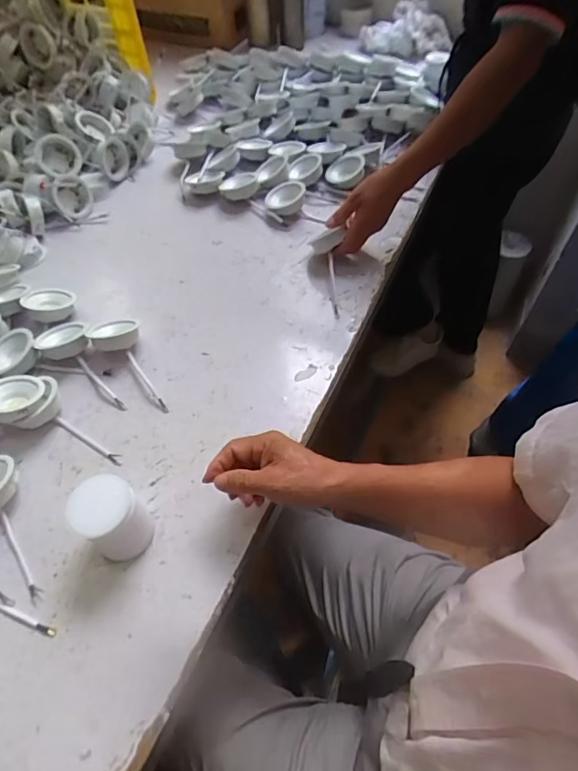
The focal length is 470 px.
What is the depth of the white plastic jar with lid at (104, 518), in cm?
46.2
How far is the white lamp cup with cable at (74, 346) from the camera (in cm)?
61.1
